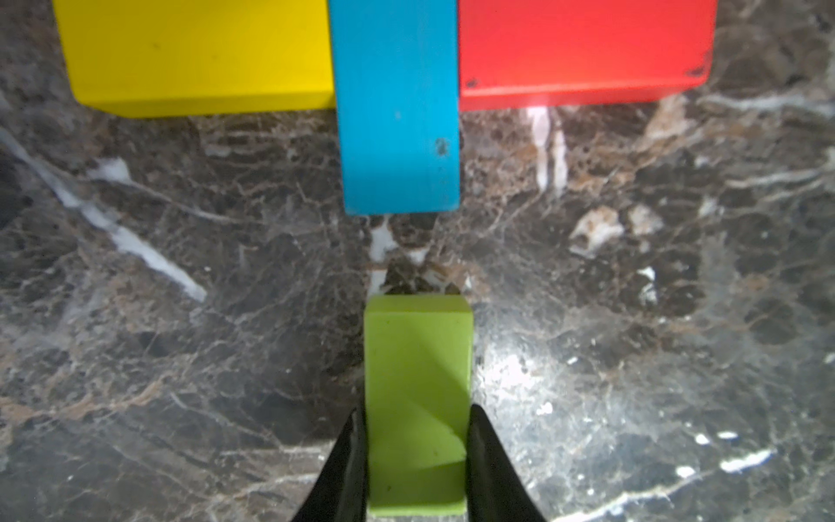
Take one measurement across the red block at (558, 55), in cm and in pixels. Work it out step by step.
Real span ≈ 6.0 cm
Endpoints: (459, 55), (711, 55)
Span in the image = 711 - 459 = 252 px
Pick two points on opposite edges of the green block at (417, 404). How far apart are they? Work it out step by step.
Real span ≈ 2.9 cm
Endpoints: (366, 406), (469, 404)
Span in the image = √((469 - 366)² + (406 - 404)²) = 103 px
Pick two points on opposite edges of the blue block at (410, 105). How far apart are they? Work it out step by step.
Real span ≈ 2.8 cm
Endpoints: (337, 107), (457, 105)
Span in the image = √((457 - 337)² + (107 - 105)²) = 120 px
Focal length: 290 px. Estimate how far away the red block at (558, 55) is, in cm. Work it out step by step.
Distance from the camera = focal length × real span / span in the image = 290 × 6.0 / 252 = 6.9 cm
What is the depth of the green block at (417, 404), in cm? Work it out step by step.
Distance from the camera = focal length × real span / span in the image = 290 × 2.9 / 103 = 8.2 cm
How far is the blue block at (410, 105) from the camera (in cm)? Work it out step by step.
Distance from the camera = focal length × real span / span in the image = 290 × 2.8 / 120 = 6.8 cm
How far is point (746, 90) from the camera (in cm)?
8.5
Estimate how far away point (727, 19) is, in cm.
8.2
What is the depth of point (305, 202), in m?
0.087
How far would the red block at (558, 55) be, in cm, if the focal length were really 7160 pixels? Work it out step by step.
Distance from the camera = focal length × real span / span in the image = 7160 × 6.0 / 252 = 170.5 cm
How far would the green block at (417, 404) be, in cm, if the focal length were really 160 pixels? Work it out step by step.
Distance from the camera = focal length × real span / span in the image = 160 × 2.9 / 103 = 4.5 cm
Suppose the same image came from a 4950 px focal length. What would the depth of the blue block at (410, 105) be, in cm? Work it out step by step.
Distance from the camera = focal length × real span / span in the image = 4950 × 2.8 / 120 = 115.5 cm
